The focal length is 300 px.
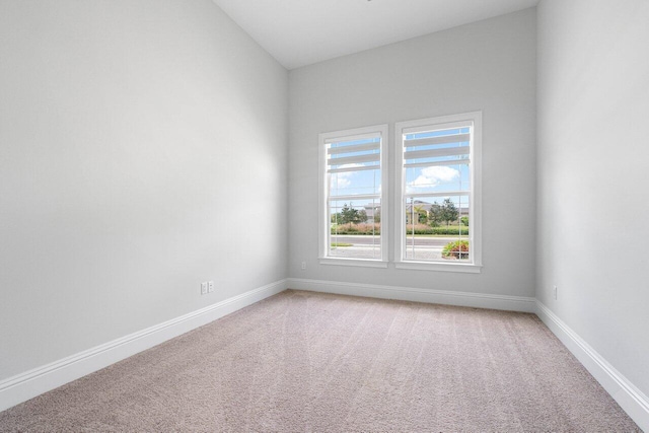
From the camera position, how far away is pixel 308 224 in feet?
14.4

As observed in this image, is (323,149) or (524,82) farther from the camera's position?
(323,149)

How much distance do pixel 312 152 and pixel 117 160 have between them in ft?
8.46

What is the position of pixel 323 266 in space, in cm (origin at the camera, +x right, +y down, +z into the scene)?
(-1, 72, 428)

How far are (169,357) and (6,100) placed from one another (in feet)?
6.35

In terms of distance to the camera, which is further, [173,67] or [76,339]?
[173,67]

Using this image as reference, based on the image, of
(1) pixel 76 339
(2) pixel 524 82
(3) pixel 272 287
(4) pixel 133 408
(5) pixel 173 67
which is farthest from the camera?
(3) pixel 272 287

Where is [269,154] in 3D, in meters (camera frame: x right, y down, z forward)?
(-0.76, -0.85, 4.07)

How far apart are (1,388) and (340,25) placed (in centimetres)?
423

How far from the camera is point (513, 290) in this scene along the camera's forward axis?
3342 millimetres

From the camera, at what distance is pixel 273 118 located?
4.17 m

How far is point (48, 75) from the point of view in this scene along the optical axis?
186 centimetres

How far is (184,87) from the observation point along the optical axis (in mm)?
2807

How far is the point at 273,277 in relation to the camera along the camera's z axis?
13.7ft

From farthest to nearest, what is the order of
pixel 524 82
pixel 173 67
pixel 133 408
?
pixel 524 82 → pixel 173 67 → pixel 133 408

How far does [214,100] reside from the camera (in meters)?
3.16

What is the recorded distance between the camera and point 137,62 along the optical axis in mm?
2391

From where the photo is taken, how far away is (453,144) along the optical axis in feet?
11.9

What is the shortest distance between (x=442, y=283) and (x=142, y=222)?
3269mm

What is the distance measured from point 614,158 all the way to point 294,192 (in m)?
3.46

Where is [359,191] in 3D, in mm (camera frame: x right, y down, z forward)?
(492, -357, 4184)

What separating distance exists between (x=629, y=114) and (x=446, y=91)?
2198 millimetres
